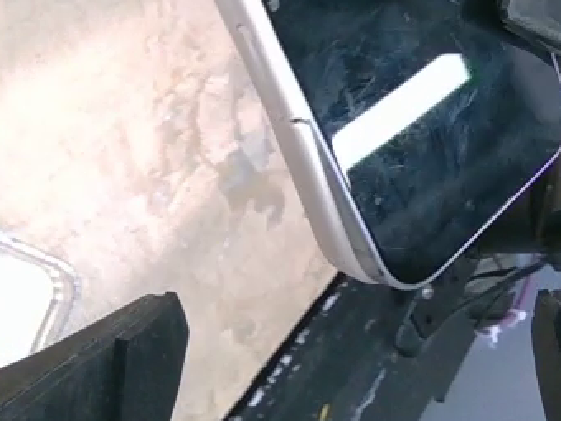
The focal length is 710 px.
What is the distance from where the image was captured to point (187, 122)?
13.28 inches

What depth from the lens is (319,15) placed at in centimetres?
12.3

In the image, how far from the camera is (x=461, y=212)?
14.6 centimetres

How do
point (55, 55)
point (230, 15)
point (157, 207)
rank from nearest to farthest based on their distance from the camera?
point (230, 15)
point (55, 55)
point (157, 207)

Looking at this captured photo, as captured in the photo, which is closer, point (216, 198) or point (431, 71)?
point (431, 71)

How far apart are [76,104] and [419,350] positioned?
0.261 meters

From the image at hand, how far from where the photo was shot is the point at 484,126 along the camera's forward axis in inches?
5.84

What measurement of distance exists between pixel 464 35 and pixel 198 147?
8.40 inches

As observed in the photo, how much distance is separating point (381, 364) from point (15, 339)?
8.54 inches

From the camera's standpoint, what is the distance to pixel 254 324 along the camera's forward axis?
363mm

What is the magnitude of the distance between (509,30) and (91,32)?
203 millimetres

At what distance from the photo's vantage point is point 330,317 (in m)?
0.397

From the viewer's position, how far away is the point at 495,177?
5.98 inches

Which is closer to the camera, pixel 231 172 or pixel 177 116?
pixel 177 116

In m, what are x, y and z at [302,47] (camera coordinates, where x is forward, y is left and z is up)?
(0.121, -0.004, 0.028)

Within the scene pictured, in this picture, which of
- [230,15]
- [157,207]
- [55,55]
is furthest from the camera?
[157,207]

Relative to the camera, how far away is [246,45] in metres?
0.120

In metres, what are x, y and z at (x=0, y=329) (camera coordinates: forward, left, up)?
(0.277, 0.099, -0.043)

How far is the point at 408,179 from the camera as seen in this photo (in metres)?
0.137

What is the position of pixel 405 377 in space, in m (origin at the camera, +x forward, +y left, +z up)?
(0.437, -0.078, -0.103)

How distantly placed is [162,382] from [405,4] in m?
0.084

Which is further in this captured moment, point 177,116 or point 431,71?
point 177,116

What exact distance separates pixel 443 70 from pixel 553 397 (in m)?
0.068
